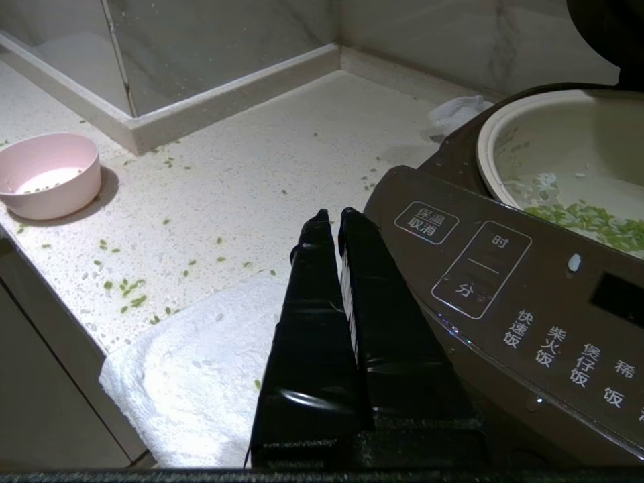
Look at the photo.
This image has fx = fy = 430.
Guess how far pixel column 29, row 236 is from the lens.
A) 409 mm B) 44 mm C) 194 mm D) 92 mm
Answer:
A
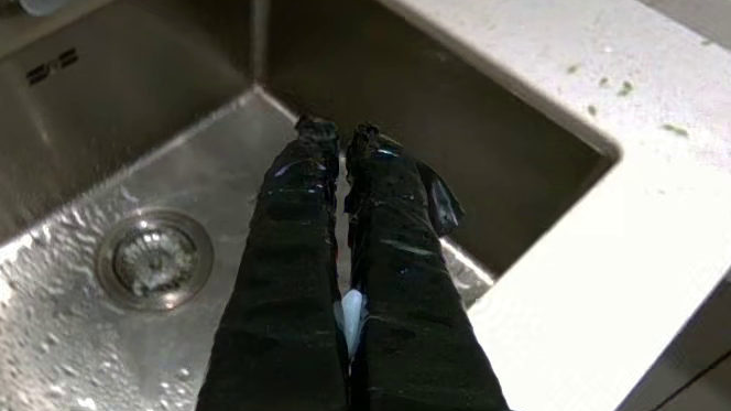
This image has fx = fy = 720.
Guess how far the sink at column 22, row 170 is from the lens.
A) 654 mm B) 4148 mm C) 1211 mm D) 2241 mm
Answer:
A
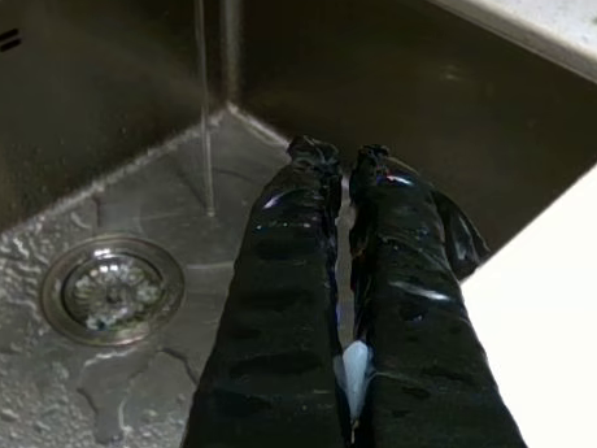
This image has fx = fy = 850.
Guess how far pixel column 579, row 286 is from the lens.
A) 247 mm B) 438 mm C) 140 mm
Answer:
B
